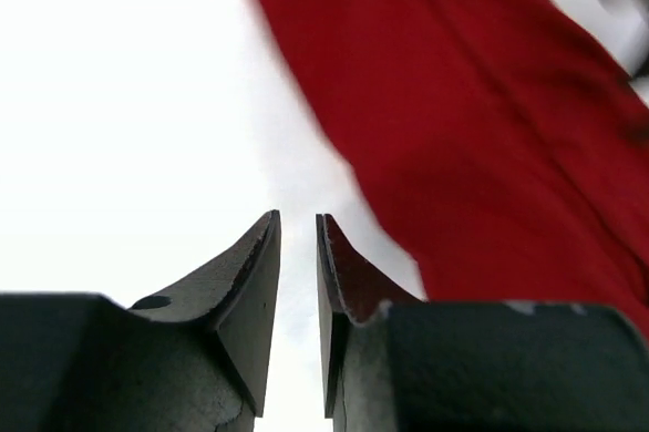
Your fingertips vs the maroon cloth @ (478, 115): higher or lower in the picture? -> lower
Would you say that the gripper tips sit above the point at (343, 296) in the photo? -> yes
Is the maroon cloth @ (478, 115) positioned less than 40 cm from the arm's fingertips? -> yes
